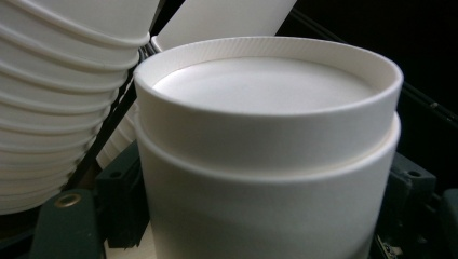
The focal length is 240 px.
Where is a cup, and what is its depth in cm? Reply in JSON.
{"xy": [264, 146], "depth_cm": 4.3}
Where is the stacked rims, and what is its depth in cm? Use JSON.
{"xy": [58, 97], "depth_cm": 11.4}
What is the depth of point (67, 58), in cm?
10.1
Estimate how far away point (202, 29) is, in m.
0.167
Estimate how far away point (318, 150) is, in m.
0.044
